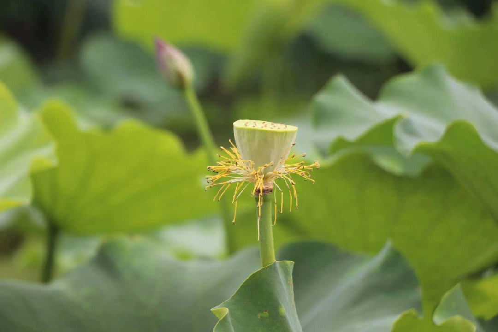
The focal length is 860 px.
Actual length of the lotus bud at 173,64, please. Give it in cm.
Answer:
~8.5cm.
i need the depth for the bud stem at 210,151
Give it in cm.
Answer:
~126.8cm.
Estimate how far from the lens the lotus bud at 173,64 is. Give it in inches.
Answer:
~50.5in.
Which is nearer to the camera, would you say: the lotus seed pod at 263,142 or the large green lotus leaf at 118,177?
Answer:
The lotus seed pod.
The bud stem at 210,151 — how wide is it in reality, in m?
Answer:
~0.011m.
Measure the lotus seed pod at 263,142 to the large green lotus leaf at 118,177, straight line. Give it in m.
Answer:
~0.584m.
